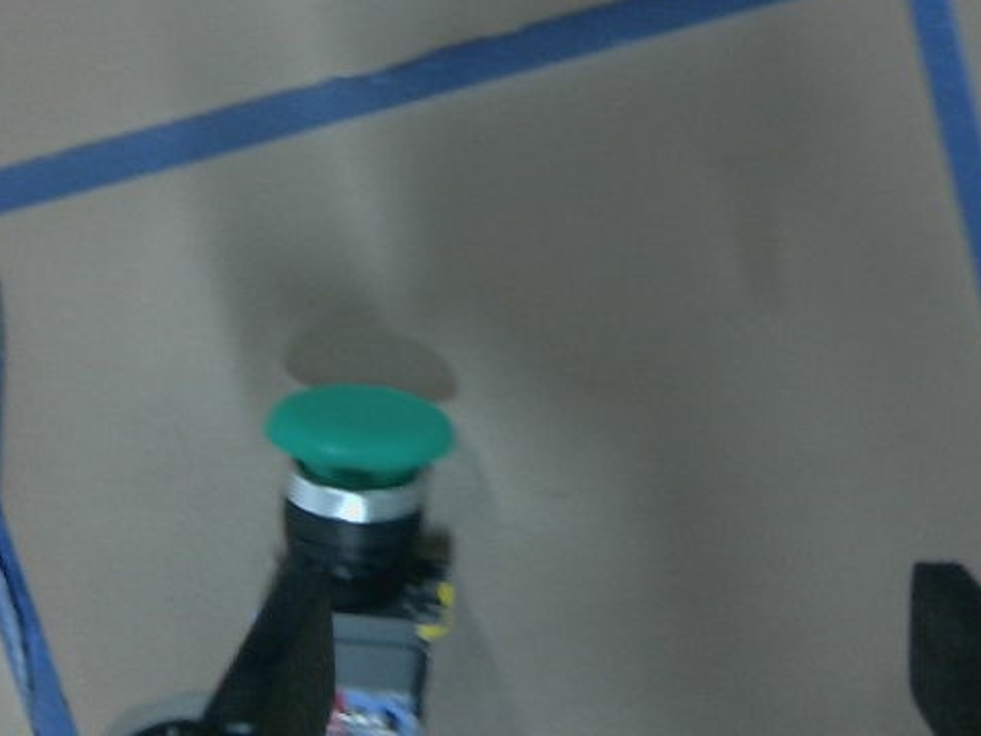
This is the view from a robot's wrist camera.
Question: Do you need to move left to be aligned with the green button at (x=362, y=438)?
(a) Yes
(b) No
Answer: (a)

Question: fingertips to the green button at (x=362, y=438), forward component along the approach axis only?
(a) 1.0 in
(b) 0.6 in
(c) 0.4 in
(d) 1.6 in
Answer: (a)

